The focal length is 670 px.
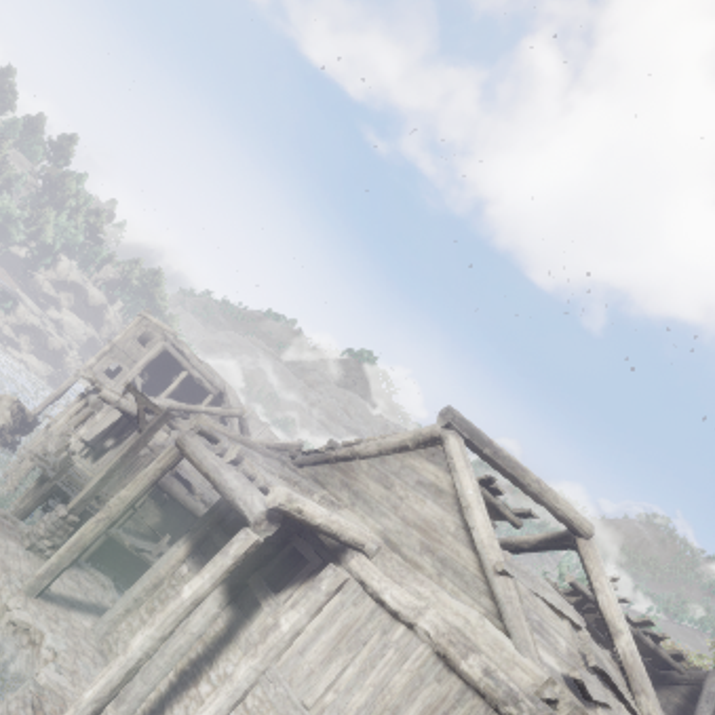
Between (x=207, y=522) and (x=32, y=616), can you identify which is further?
(x=207, y=522)

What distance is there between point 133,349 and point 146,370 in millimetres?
2525

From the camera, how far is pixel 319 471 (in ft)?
49.6

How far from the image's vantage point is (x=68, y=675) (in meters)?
12.5

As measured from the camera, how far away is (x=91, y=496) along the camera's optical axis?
56.0 feet

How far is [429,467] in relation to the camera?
42.1ft

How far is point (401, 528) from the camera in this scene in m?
12.4

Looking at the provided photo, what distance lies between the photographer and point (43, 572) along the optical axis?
1421 cm

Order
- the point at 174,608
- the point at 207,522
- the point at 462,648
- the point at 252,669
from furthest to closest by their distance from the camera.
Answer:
1. the point at 207,522
2. the point at 252,669
3. the point at 174,608
4. the point at 462,648

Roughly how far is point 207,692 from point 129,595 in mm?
4102

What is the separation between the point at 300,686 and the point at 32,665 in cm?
602

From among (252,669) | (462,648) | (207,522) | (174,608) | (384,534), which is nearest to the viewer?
(462,648)

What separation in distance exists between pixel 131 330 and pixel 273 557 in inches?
1229

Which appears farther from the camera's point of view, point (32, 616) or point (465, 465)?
point (32, 616)

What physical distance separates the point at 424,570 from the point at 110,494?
50.6ft

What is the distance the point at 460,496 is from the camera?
11.7 m

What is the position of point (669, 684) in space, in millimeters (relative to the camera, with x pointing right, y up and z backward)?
(9709, -10255, -20529)

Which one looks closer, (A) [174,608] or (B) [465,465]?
(A) [174,608]

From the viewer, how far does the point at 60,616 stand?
14437 millimetres

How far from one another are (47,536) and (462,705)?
38.8 feet

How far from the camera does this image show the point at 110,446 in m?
29.7

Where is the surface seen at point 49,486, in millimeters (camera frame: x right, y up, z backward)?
(-9528, -4033, -20412)

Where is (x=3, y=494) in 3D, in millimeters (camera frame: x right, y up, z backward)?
(-13089, -5126, -24324)
